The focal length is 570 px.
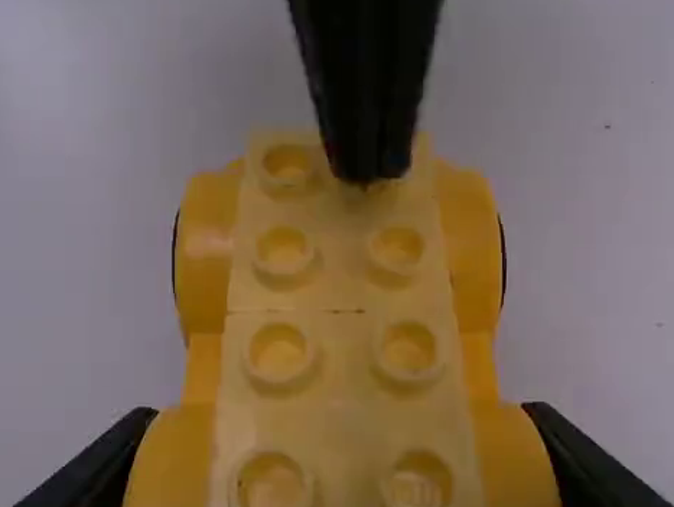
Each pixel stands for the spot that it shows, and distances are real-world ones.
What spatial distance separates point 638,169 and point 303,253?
108 mm

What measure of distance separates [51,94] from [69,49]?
0.072ft

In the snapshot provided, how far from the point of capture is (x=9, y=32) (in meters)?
0.184

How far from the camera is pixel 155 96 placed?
0.540 ft

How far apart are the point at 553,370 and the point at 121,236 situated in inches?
3.99

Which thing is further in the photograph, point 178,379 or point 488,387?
point 178,379

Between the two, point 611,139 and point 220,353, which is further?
point 611,139

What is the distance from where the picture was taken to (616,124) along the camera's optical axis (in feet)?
0.510

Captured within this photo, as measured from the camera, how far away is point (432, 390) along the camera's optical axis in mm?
70

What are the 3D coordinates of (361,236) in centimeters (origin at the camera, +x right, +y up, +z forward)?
(0.4, 0.3, 8.1)

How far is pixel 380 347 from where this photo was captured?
2.82 inches

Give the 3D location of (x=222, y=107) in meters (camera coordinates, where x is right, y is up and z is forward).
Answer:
(-0.033, 0.042, 0.161)

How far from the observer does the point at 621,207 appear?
0.455ft

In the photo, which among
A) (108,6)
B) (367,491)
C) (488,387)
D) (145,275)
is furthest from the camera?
(108,6)

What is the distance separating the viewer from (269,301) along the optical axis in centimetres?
7.7

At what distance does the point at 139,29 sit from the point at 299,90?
6.3 cm

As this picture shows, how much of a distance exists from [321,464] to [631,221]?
0.351 ft

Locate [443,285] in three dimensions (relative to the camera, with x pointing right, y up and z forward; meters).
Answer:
(0.015, -0.004, 0.078)

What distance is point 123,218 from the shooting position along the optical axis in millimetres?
139

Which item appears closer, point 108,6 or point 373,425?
point 373,425

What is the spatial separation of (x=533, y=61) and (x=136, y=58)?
0.406 ft

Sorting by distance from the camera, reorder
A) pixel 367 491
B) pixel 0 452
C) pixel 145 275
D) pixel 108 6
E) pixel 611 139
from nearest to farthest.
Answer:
pixel 367 491 < pixel 0 452 < pixel 145 275 < pixel 611 139 < pixel 108 6

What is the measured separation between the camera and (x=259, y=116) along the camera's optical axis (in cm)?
15.9
